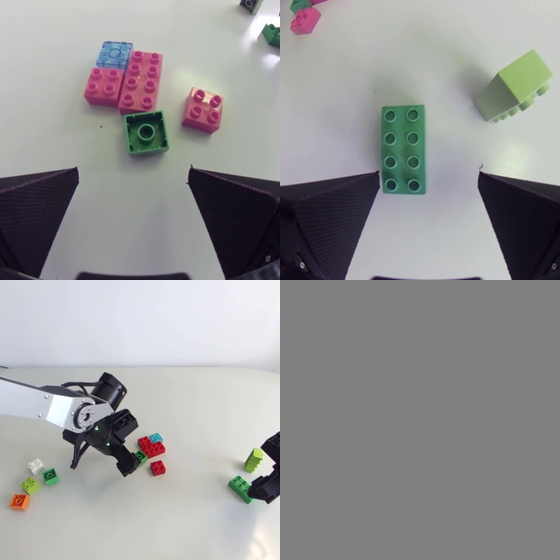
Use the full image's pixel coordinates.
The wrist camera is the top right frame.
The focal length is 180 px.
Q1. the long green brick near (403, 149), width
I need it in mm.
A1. 31 millimeters

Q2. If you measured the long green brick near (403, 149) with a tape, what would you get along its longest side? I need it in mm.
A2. 61 millimeters

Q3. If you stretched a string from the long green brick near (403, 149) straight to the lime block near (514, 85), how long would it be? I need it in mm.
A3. 80 millimeters

